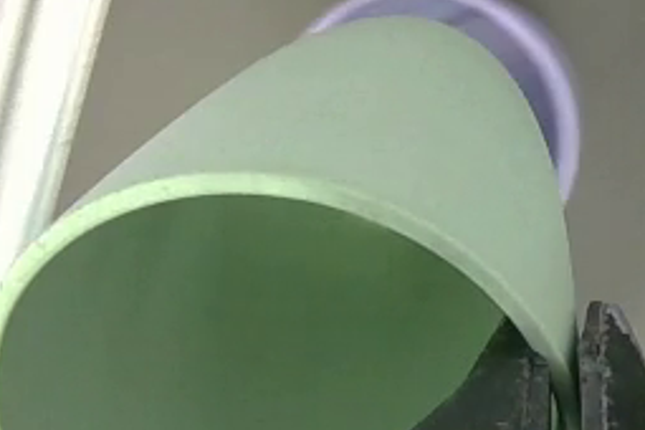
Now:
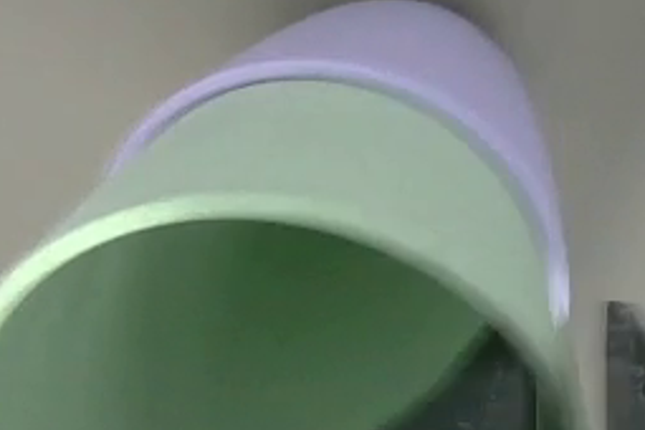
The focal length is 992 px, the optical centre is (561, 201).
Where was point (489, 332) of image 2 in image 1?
on the gripper
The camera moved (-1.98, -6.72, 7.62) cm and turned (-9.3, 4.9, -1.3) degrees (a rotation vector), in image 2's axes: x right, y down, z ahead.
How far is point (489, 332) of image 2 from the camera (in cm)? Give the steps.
Same point in image 1: it moves with the camera, so can't triangulate
Depth ≈ 12.7 cm
